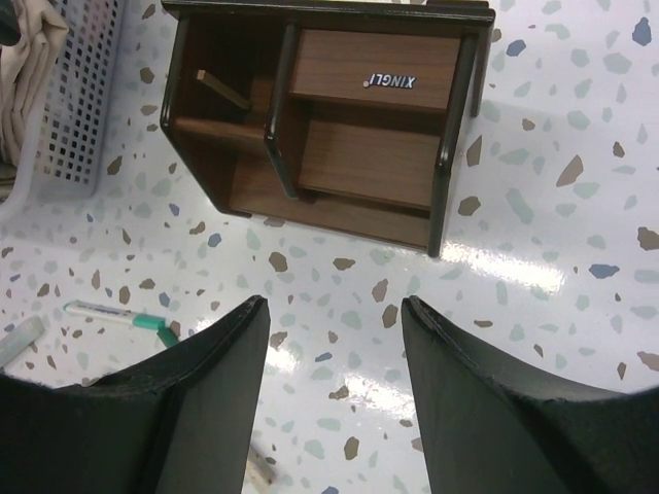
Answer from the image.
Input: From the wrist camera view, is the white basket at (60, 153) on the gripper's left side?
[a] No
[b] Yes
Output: b
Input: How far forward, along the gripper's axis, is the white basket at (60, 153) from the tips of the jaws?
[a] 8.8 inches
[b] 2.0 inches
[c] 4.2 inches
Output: a
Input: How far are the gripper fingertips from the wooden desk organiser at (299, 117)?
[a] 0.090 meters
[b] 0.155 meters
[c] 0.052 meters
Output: b
